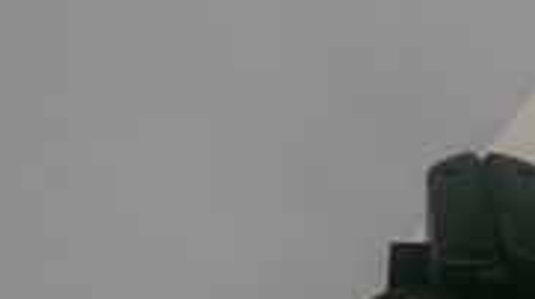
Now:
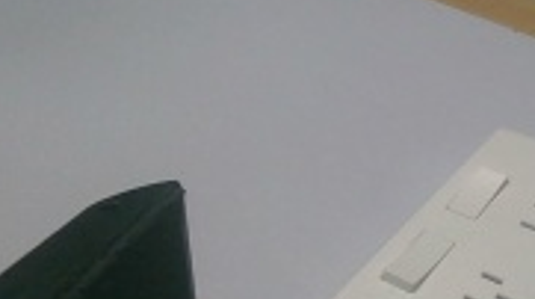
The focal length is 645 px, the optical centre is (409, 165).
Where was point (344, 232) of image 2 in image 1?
[242, 259]
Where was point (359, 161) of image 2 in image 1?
[293, 91]
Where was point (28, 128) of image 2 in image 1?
out of view
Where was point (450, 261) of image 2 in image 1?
out of view
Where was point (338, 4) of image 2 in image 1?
out of view
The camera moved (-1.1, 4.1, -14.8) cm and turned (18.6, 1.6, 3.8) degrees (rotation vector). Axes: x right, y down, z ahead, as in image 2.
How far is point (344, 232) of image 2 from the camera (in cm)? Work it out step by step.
Same point in image 1: (242, 259)
Lens distortion: small
Corrected for the turn = (242, 259) rotated by (-18.6, -1.6, -3.8) degrees = (217, 507)
Disparity in y = 507 - 232 = 275 px
Pixels from centre = 507 - 165 = 342 px
Depth = (focal length * move down - pixels from centre * move ahead) / disparity = (645 * 4.1 - 342 * (-14.8)) / 275 = (2644.5 - (-5061.6)) / 275 = 7706.1 / 275 = 28.0 cm
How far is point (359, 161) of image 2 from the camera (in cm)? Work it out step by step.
Same point in image 1: (293, 91)
Lens distortion: small
Corrected for the turn = (293, 91) rotated by (-18.6, -1.6, -3.8) degrees = (274, 312)
Disparity in y = 312 - 161 = 151 px
Pixels from centre = 312 - 165 = 147 px
Depth = (focal length * move down - pixels from centre * move ahead) / disparity = (645 * 4.1 - 147 * (-14.8)) / 151 = (2644.5 - (-2175.6)) / 151 = 4820.1 / 151 = 31.9 cm
